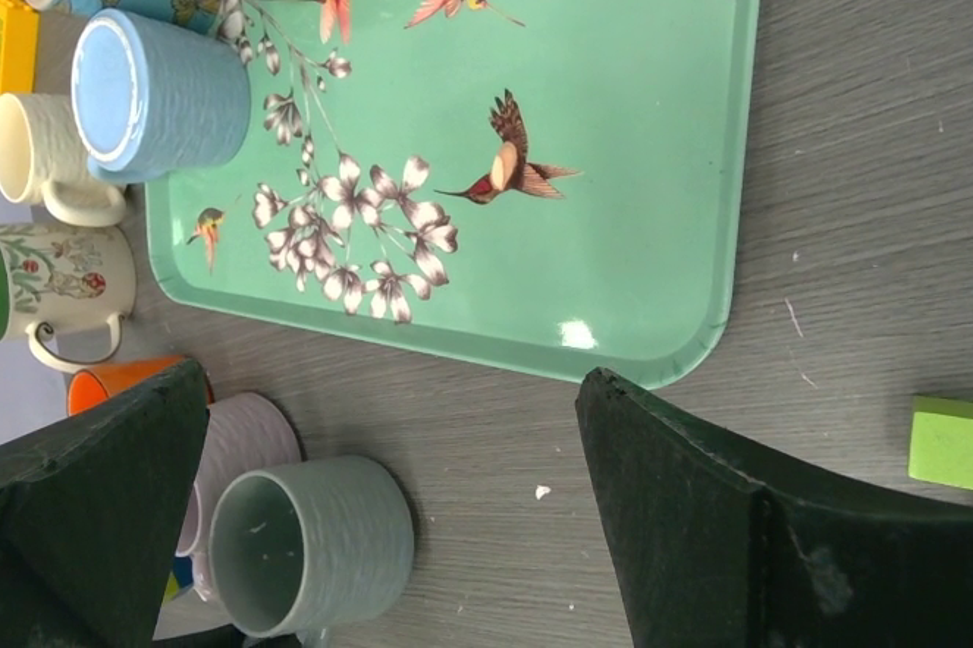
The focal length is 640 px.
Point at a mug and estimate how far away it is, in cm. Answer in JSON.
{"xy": [310, 543], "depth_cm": 33.6}
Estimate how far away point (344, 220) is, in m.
0.404
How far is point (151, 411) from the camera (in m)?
0.117
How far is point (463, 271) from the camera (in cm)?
35.3
